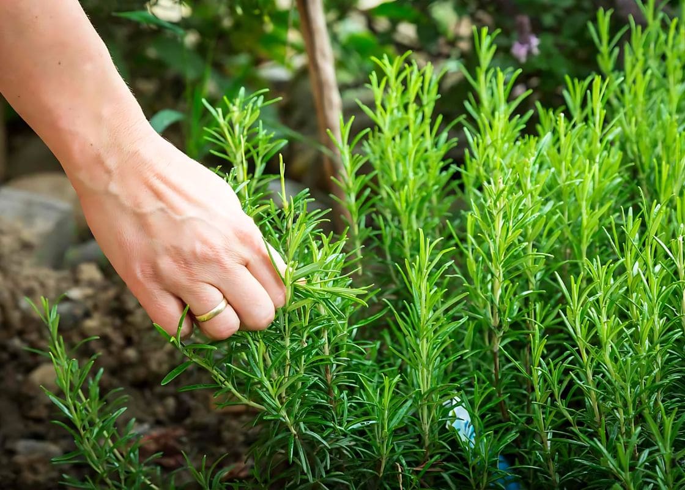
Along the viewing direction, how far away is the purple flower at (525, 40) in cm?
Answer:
About 102.7 cm.
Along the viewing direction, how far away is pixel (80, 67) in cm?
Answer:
About 54.5 cm.
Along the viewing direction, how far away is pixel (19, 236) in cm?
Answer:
About 117.5 cm.
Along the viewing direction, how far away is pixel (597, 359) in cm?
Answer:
About 56.4 cm.
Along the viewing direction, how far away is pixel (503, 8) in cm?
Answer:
About 109.7 cm.
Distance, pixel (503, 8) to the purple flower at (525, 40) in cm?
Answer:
About 8.4 cm.
